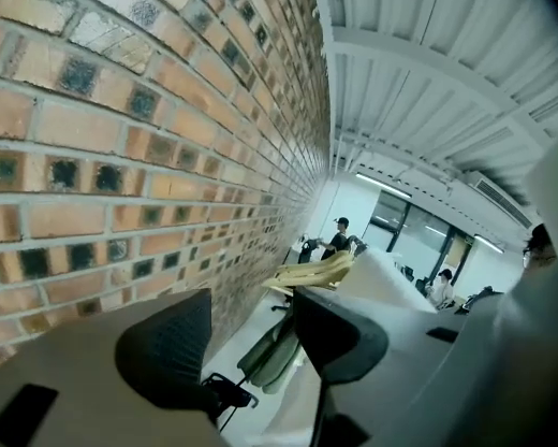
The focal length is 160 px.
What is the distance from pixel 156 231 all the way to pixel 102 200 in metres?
0.13

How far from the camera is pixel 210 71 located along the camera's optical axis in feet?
0.69

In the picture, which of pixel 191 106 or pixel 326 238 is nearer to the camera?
pixel 191 106

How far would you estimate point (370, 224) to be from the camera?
4.04m

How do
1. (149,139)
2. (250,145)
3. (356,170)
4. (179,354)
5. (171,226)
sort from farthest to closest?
(356,170) > (250,145) > (171,226) > (149,139) > (179,354)

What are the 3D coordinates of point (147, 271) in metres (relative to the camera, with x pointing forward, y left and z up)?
(0.276, 0.279, -0.110)

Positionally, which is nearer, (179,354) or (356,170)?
(179,354)

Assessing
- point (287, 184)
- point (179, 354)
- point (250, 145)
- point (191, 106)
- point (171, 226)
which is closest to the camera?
point (179, 354)

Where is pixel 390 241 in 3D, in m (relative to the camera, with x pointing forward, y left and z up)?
(3.990, -2.939, -0.491)

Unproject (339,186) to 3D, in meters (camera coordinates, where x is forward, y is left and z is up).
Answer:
(3.851, -1.489, 0.881)

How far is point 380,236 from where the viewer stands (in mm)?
4040

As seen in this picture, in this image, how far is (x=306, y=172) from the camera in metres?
1.34

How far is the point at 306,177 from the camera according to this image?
1.45m

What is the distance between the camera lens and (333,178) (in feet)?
12.63

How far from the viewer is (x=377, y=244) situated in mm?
4083

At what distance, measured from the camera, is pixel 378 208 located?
12.851ft

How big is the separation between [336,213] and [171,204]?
4042 mm

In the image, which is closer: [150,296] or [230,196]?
[150,296]

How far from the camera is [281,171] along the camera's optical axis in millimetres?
783

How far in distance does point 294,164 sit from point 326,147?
127.7 cm

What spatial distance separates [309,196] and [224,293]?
166.7 cm

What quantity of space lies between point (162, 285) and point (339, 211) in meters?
4.06

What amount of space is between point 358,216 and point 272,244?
3.32 meters
